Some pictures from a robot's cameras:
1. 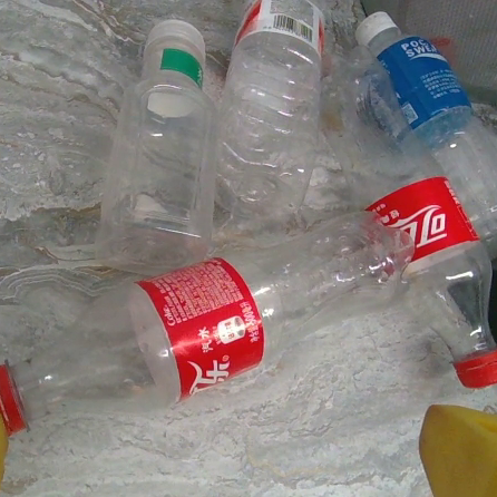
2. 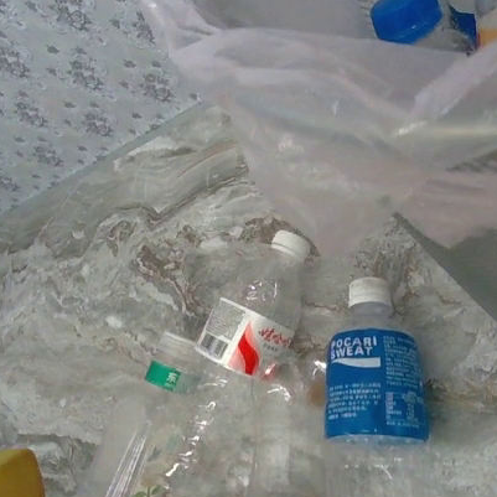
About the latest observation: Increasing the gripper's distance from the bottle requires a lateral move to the left.
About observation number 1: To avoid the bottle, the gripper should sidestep right.
